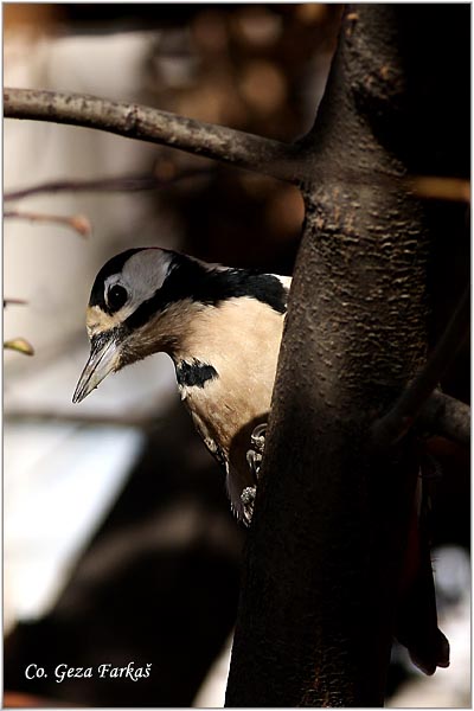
Prompt: What depth would a depth sensor at the camera report for the great spotted woodpecker located at (223, 379)? Answer in mm. Answer in JSON.
Response: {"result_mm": 619}

Prompt: How far back from the lens is pixel (459, 90)? Answer in mm. Answer in JSON.
Response: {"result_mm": 448}

Prompt: Range to the tree trunk located at (345, 388)? Answer in mm. Answer in JSON.
Response: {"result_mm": 481}

Prompt: Nearer to camera: pixel (225, 416), or pixel (461, 138)? Answer in JSON.
Response: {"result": "pixel (461, 138)"}

Prompt: Tell me how far into the scene pixel (264, 555) sits, measured from the camera. Answer in mm. Answer in JSON.
Response: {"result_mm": 503}

